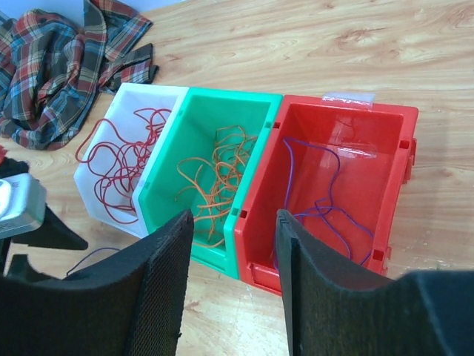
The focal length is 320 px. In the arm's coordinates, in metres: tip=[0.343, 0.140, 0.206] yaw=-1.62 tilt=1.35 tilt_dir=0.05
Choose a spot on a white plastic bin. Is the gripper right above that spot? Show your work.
White plastic bin: at (136, 96)
Going straight down, the gripper lands at: (320, 277)
Gap right in the picture ≈ -0.204 m
Gap up in the picture ≈ 0.229 m
Picture right, in the arm's axes = (cos(yaw), sin(yaw)) = (cos(-1.62), sin(-1.62)) = (-0.049, -0.999)
Picture up, in the arm's axes = (-sin(yaw), cos(yaw)) = (0.999, -0.049)
Move = gap right · picture right + gap up · picture up = -0.204 · (-0.049, -0.999) + 0.229 · (0.999, -0.049) = (0.239, 0.193) m
New position = tip + move = (0.343, 0.140) + (0.239, 0.193) = (0.582, 0.333) m
Length of the move = √(0.239² + 0.193²) = 0.307 m
Lined up (within 0.02 m)? 0.307 ≥ 0.02, so no
